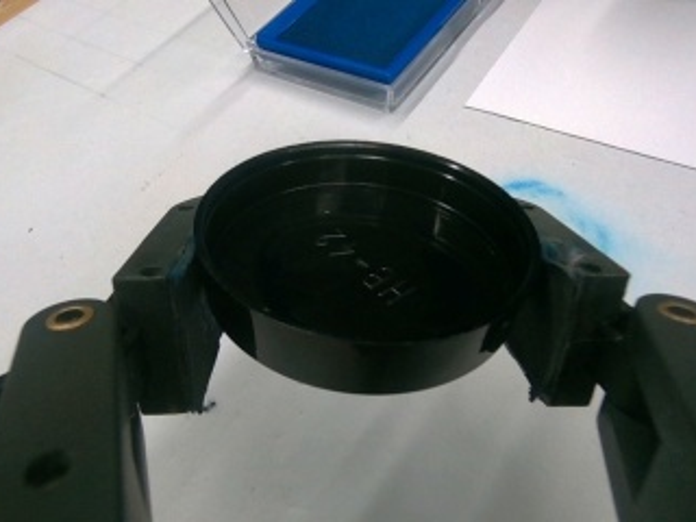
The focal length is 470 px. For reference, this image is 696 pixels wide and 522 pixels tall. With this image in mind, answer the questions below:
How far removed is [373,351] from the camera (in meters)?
0.063

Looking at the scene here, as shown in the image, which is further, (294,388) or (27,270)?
(27,270)

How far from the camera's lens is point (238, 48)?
0.871 ft

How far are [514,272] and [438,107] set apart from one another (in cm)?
14.8

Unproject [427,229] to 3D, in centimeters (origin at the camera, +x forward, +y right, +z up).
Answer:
(9.1, 1.5, 0.6)

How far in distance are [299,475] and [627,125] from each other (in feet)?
0.595

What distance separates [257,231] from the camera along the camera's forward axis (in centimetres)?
9.3

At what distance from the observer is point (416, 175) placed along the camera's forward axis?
9.3 cm

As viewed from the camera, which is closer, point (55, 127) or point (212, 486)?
point (212, 486)

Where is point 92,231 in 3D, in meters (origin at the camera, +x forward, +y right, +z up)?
(0.204, -0.113, 0.013)

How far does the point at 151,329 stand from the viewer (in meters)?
0.074

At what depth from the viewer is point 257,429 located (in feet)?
0.481

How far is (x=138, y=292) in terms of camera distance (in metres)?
0.072

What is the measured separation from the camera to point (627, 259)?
0.161m

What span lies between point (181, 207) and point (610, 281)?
78 mm

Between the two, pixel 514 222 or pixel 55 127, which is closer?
pixel 514 222

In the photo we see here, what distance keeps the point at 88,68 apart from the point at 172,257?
268 millimetres
